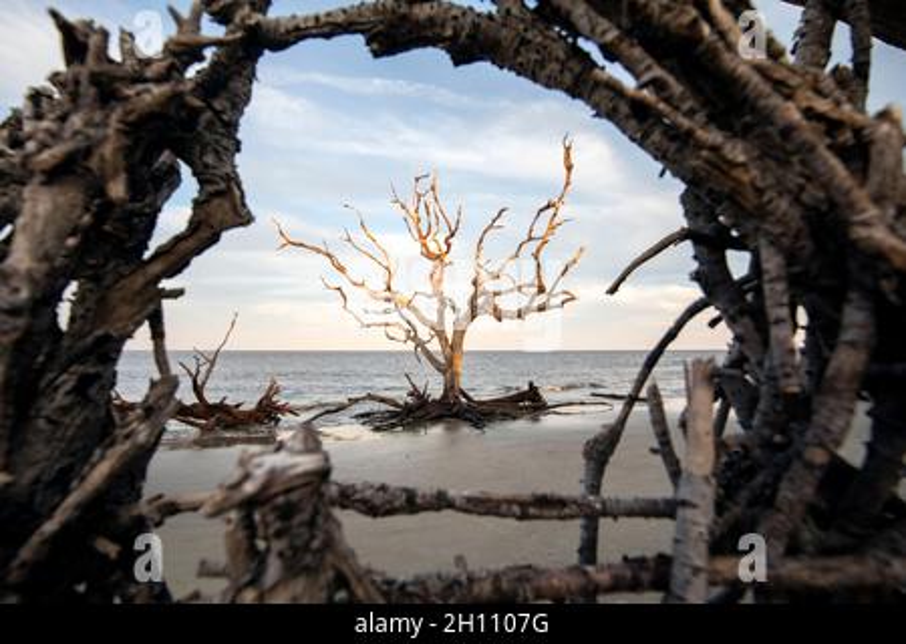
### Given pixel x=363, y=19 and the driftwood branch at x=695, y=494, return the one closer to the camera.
the driftwood branch at x=695, y=494

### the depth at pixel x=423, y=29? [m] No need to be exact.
1.5 m

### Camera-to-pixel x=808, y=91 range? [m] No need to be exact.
1.2 m

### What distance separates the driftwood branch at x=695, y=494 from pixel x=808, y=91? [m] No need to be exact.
0.9 m

